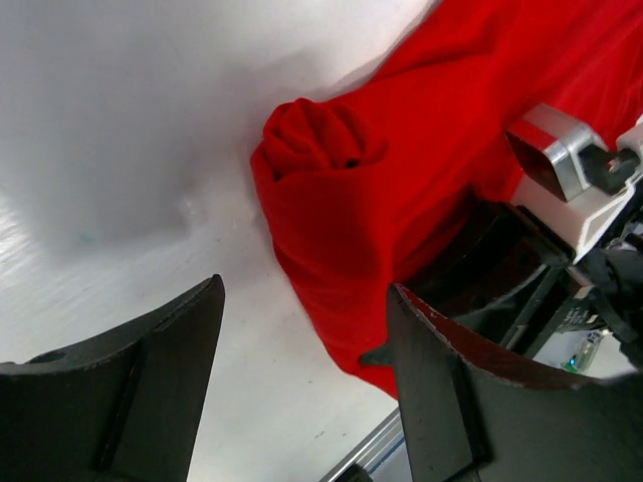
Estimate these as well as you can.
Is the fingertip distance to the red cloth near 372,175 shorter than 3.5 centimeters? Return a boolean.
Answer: False
